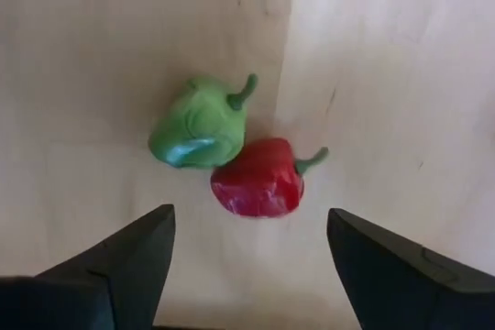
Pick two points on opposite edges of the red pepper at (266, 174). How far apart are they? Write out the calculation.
Real size ≈ 3.3 cm
Edge pixels: (258, 216), (275, 137)
Size in the image = √((275 - 258)² + (216 - 137)²) = 81 px
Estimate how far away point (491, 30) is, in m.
0.104
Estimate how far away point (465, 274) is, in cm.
6.3
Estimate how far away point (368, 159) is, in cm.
13.0
